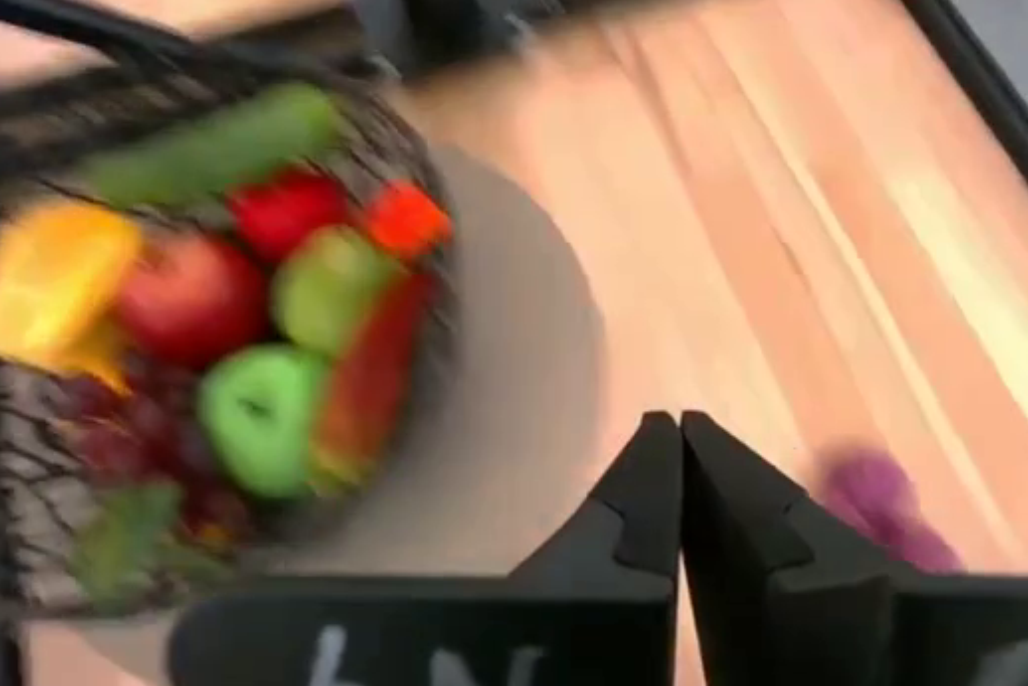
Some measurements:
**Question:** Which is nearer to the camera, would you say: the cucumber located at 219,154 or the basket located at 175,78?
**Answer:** The cucumber

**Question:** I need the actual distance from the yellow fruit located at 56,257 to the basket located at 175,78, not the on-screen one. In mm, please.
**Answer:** Approx. 148 millimeters

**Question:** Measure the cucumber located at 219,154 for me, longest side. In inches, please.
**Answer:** Approx. 6.0 inches

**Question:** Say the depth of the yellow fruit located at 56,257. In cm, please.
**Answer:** Approx. 34.6 centimeters

